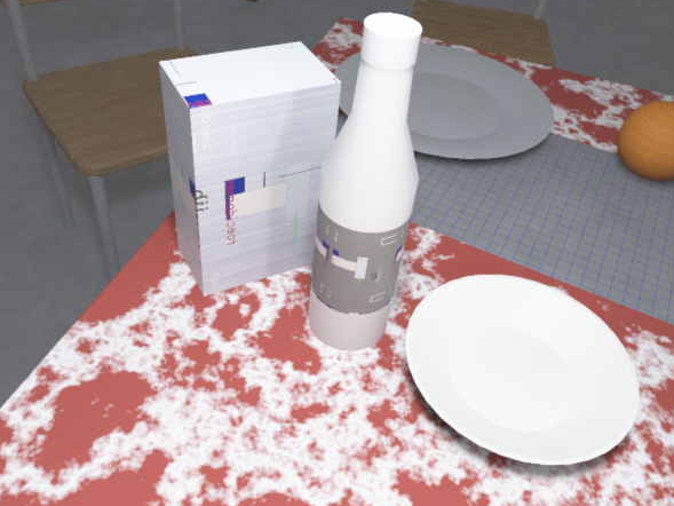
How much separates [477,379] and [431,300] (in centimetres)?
6.6

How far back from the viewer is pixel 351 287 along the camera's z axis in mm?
420

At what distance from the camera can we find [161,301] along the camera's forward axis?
483 millimetres

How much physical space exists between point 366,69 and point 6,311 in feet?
5.017

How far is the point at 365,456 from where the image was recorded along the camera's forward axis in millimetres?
405

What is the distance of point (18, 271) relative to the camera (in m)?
1.696

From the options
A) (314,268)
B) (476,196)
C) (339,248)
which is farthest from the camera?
(476,196)

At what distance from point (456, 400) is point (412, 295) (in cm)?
10.4

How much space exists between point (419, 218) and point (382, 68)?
26.6 centimetres

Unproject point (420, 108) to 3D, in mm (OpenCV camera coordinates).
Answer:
(94, -163, 719)

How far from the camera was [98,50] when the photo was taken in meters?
2.601

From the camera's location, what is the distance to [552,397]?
44.6 cm

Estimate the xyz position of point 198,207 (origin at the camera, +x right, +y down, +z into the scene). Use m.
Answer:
(-0.093, -0.030, 0.430)

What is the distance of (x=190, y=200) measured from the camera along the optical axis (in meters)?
0.442

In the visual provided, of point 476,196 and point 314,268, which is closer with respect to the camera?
point 314,268

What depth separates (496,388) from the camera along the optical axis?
44.7cm

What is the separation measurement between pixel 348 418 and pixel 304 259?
0.475 feet

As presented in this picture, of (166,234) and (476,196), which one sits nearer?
(166,234)

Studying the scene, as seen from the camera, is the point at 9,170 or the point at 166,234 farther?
the point at 9,170

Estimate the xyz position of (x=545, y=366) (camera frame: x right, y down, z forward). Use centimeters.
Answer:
(15.2, 8.3, 46.5)

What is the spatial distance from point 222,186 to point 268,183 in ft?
0.112

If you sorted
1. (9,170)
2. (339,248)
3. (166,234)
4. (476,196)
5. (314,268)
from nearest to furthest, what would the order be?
1. (339,248)
2. (314,268)
3. (166,234)
4. (476,196)
5. (9,170)

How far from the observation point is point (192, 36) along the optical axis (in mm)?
2775
